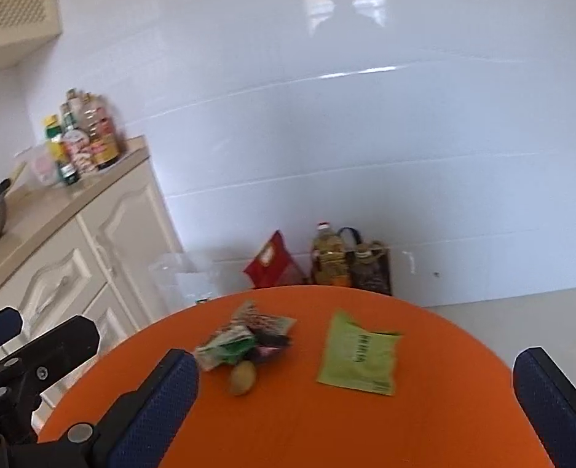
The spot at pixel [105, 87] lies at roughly 118cm from the camera.
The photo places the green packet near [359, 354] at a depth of 36cm.
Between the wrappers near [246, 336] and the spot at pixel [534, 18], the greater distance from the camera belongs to the spot at pixel [534, 18].
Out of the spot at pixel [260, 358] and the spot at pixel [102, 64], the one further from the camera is the spot at pixel [102, 64].
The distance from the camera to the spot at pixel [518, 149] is 101cm.
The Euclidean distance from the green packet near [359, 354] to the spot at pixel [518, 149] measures 100cm.
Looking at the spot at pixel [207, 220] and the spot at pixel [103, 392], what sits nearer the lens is the spot at pixel [103, 392].
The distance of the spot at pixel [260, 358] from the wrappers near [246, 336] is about 3cm.
